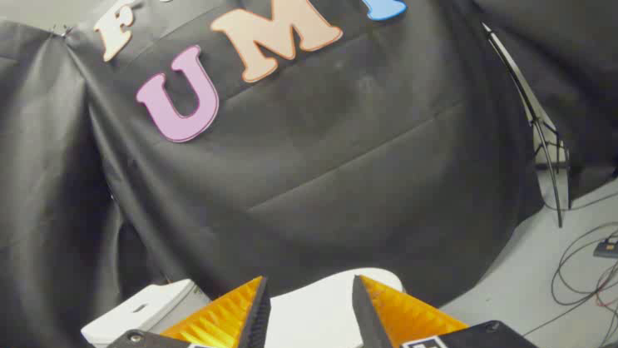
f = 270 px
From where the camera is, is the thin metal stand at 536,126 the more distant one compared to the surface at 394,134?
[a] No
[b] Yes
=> b
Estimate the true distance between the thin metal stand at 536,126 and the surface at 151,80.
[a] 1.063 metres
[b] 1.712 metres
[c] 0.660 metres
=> b
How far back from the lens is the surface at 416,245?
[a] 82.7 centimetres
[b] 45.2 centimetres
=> a
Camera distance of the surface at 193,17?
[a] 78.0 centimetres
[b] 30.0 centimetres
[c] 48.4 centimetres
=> a
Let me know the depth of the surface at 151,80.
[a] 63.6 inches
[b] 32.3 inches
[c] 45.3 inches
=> b
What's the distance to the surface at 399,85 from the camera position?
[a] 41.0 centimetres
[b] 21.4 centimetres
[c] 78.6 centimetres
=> c
